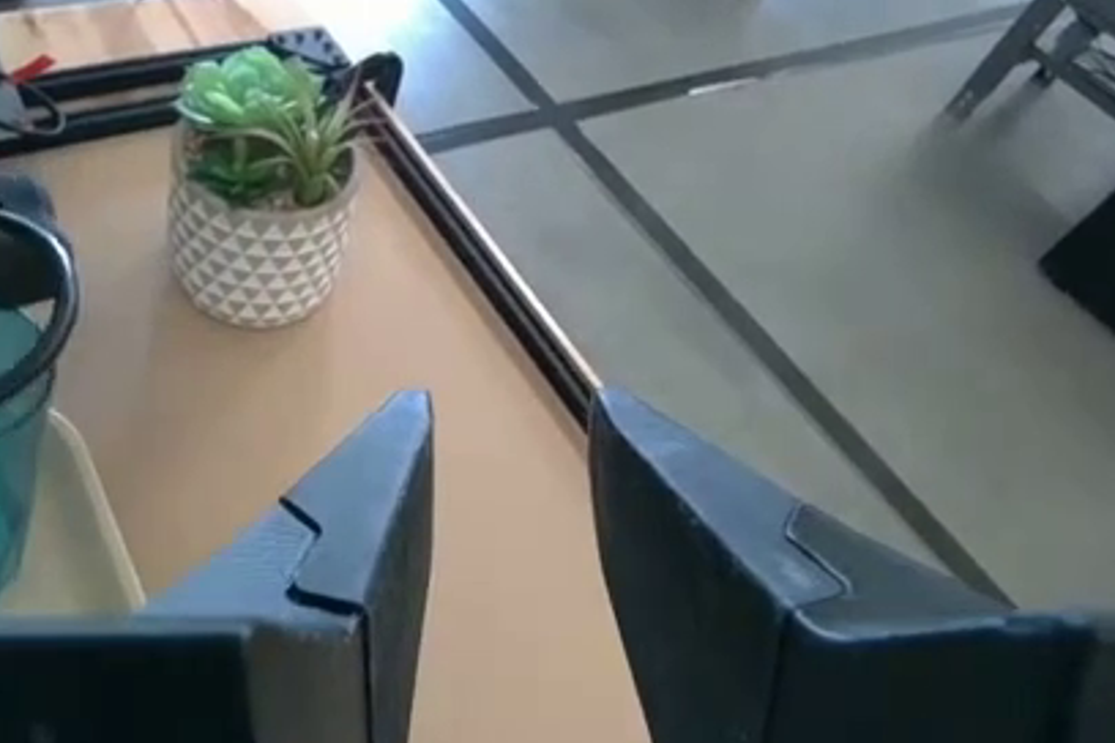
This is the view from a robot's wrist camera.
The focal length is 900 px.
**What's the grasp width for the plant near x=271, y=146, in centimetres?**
It's about 10.7 centimetres across.

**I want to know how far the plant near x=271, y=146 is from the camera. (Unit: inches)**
About 23.8 inches.

